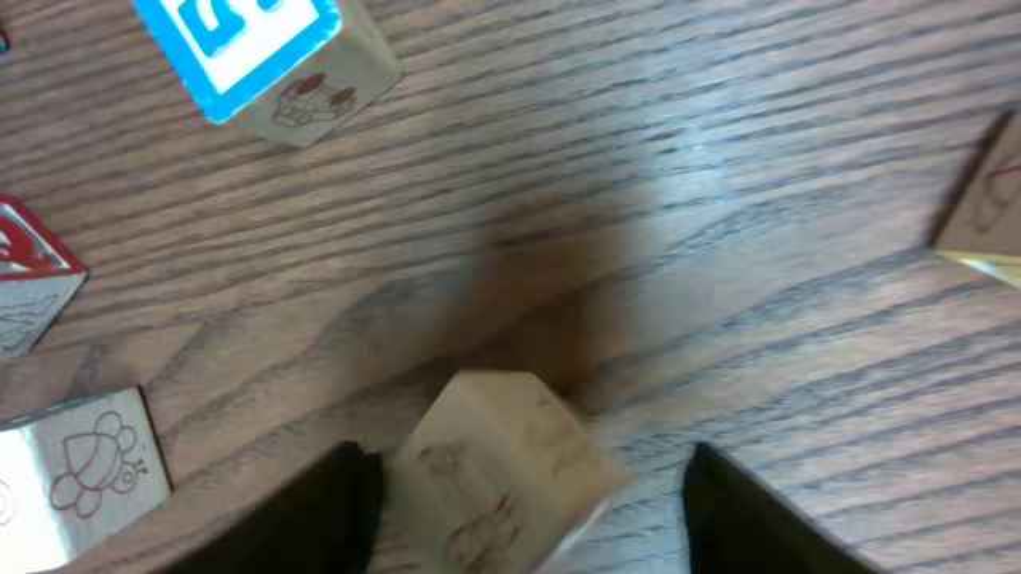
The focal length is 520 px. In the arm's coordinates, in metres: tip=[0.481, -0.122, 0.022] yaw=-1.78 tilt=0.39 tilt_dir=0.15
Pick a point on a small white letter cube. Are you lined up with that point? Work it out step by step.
Small white letter cube: at (83, 475)
Going straight down, the gripper lands at: (507, 471)
Offset right in the picture ≈ -0.098 m
Offset up in the picture ≈ -0.012 m
Picture right, in the arm's axes = (cos(yaw), sin(yaw)) = (cos(-1.78), sin(-1.78)) = (-0.208, -0.978)
Picture up, in the arm's axes = (-sin(yaw), cos(yaw)) = (0.978, -0.208)
Move = offset right * picture right + offset up * picture up = -0.098 * (-0.208, -0.978) + (-0.012) * (0.978, -0.208) = (0.009, 0.098) m
Goal = tip + move = (0.481, -0.122) + (0.009, 0.098) = (0.490, -0.024) m
Distance to move = sqrt(0.009^2 + 0.098^2) = 0.098 m
Lined up (within 0.02 m)? 0.098 >= 0.02, so no
